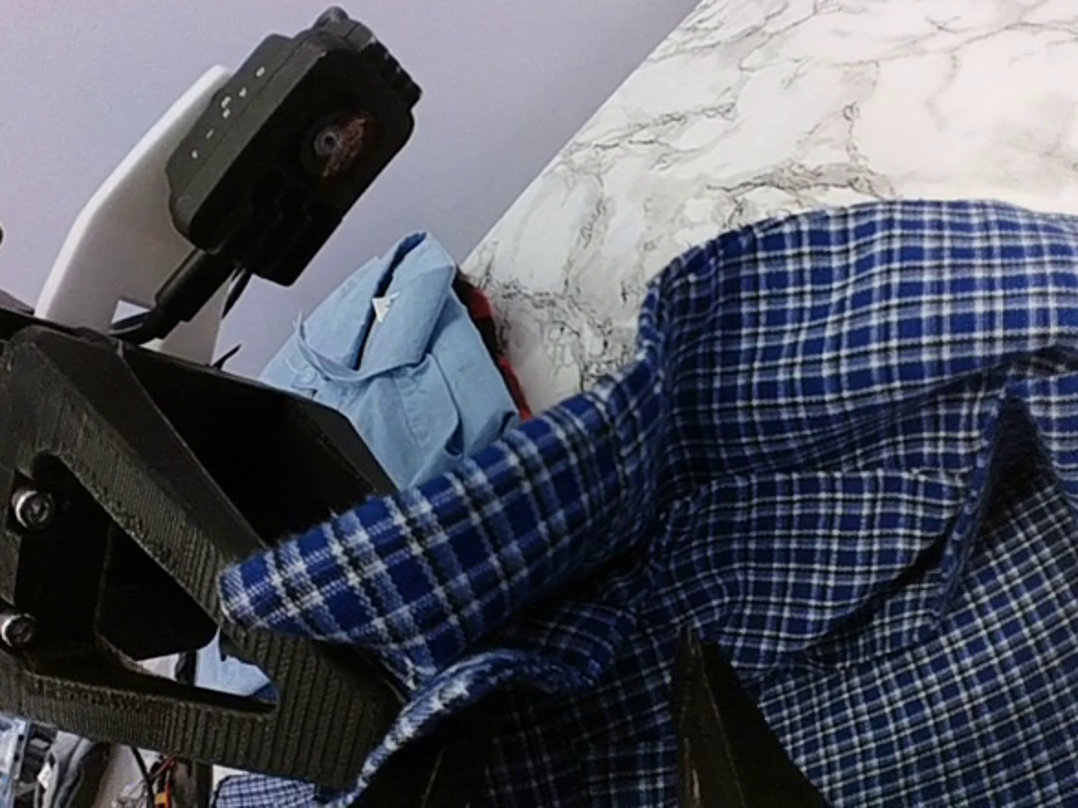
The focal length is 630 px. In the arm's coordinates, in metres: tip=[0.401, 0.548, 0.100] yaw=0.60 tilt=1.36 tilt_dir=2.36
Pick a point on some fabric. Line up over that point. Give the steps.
Fabric: pixel (869, 460)
Where the gripper would land: (762, 739)
Offset right in the image ≈ 0.053 m
Offset up in the image ≈ 0.037 m
Image right, in the arm's axes = (cos(yaw), sin(yaw)) = (cos(0.60), sin(0.60)) = (0.825, 0.565)
Image up, in the arm's axes = (-sin(yaw), cos(yaw)) = (-0.565, 0.825)
Move = offset right × image right + offset up × image up = 0.053 × (0.825, 0.565) + 0.037 × (-0.565, 0.825) = (0.023, 0.060) m
New position = tip + move = (0.401, 0.548) + (0.023, 0.060) = (0.424, 0.608) m
Length of the move = √(0.023² + 0.060²) = 0.064 m
Lined up before the move (within 0.02 m)? 0.064 ≥ 0.02, so no
